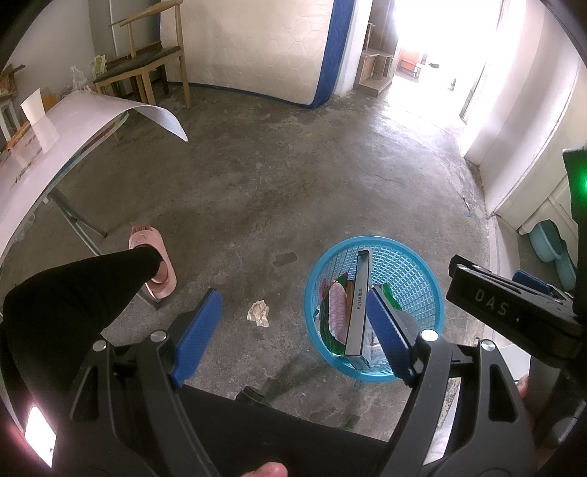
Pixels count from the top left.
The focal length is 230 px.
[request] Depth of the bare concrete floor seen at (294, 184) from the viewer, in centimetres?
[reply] ~78.0 cm
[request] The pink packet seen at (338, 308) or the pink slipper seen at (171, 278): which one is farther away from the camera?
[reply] the pink slipper
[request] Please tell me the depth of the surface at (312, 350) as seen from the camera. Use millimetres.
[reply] ~475 mm
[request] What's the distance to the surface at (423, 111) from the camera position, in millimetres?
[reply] ~1423 mm
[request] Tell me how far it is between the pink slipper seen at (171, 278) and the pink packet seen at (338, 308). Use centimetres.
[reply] ~42.4 cm
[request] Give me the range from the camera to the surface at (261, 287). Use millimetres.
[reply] ~558 mm
